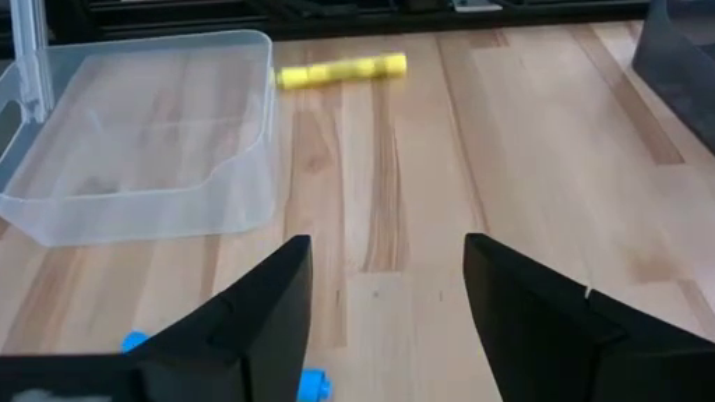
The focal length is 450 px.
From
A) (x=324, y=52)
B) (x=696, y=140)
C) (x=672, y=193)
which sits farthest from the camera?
(x=324, y=52)

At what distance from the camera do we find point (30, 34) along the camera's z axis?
402mm

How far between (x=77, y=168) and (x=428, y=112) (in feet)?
0.978

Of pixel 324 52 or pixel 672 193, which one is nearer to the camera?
pixel 672 193

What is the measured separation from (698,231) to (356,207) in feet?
0.767

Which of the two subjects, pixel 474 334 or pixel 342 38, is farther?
pixel 342 38

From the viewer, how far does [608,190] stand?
33.2 centimetres

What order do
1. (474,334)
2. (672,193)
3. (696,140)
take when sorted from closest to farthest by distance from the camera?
(474,334) < (672,193) < (696,140)

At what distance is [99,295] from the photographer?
0.976ft

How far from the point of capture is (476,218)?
32.2cm

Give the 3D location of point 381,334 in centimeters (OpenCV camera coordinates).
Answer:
(1.4, 7.9, 27.3)

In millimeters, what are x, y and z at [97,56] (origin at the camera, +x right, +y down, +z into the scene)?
(-272, -151, 463)

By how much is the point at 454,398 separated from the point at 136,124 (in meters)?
0.342

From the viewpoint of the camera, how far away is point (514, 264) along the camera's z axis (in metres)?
0.088

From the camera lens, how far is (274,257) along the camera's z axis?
92 mm

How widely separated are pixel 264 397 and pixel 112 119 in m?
0.412

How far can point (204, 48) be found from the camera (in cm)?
46.3

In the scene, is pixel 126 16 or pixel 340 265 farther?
pixel 126 16

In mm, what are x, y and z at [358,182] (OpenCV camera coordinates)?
(1, -15, 348)

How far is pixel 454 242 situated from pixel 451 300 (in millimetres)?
43

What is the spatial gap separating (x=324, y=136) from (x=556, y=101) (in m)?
0.205

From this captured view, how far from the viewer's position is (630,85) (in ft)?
1.324

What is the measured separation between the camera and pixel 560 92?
1.321 feet
